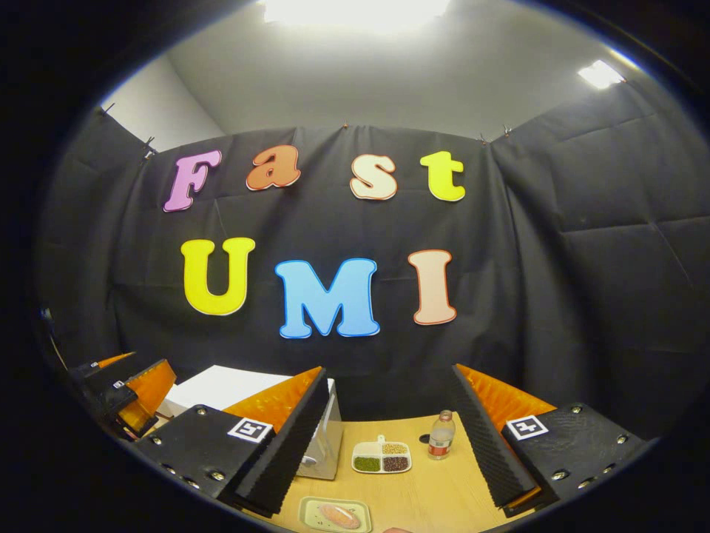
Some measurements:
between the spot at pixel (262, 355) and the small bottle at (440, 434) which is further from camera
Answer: spot at pixel (262, 355)
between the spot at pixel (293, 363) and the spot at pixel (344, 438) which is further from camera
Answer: spot at pixel (293, 363)
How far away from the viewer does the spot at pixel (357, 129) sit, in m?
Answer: 0.867
